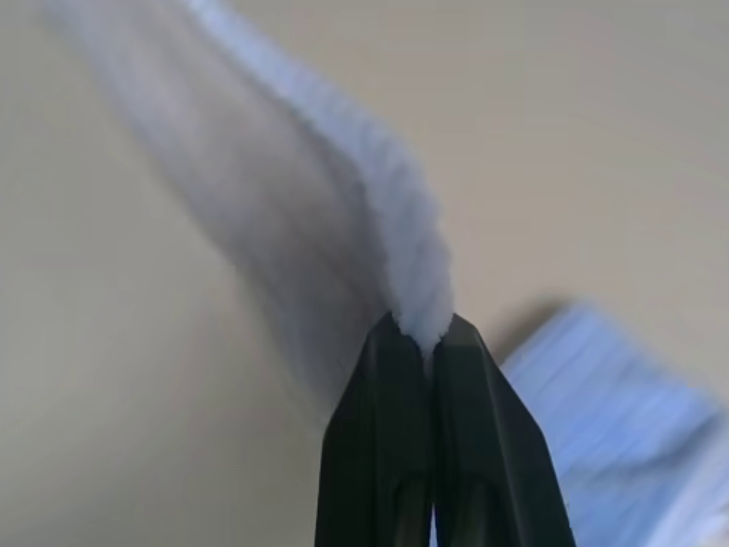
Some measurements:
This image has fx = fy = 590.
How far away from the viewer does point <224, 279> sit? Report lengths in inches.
roughly 14.2 inches

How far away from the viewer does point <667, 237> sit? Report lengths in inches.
roughly 15.1 inches

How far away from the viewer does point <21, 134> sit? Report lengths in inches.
roughly 16.2 inches

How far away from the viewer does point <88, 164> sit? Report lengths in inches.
roughly 15.6 inches

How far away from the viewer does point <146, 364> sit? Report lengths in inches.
roughly 13.2 inches

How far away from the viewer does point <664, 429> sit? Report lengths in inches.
roughly 11.7 inches

